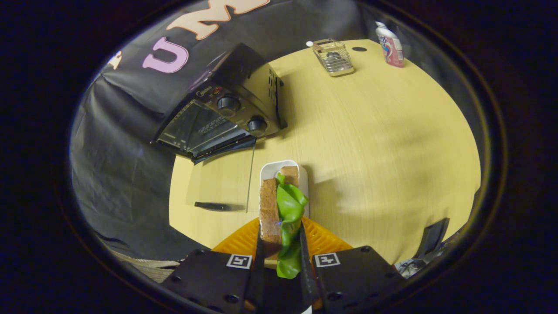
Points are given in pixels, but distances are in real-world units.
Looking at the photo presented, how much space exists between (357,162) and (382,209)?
10.1cm

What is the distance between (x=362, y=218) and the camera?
184mm

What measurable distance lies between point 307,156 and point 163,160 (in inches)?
39.19

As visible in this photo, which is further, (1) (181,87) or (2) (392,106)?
(1) (181,87)

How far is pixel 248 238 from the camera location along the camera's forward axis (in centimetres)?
9.4

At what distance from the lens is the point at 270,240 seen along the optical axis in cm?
9.4

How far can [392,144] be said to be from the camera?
0.624 ft

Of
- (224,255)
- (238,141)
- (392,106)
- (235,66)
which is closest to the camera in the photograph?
(224,255)

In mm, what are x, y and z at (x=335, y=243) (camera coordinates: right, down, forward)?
(38, 67, 82)

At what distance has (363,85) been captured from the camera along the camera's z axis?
24.2 centimetres

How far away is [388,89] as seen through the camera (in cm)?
20.8

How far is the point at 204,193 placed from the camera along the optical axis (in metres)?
0.383

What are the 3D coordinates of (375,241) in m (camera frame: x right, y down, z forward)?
(0.150, 0.145, 0.157)

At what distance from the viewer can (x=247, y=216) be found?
0.934 feet

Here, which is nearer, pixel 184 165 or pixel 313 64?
pixel 313 64

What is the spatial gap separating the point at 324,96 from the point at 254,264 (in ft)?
1.139

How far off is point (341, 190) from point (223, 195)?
10.93 inches
